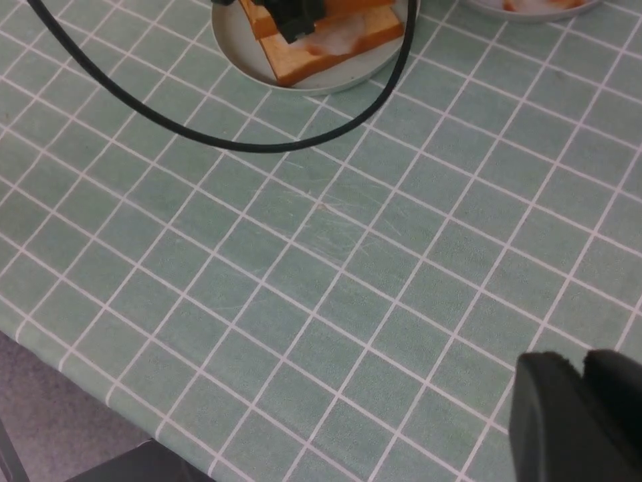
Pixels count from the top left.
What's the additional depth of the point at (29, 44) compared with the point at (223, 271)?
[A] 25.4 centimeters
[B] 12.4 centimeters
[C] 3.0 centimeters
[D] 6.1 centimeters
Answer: [B]
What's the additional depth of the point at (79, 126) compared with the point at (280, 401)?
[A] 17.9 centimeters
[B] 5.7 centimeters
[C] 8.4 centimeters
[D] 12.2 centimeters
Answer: [D]
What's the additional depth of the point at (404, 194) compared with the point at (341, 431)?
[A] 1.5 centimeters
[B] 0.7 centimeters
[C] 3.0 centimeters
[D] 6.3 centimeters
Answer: [D]
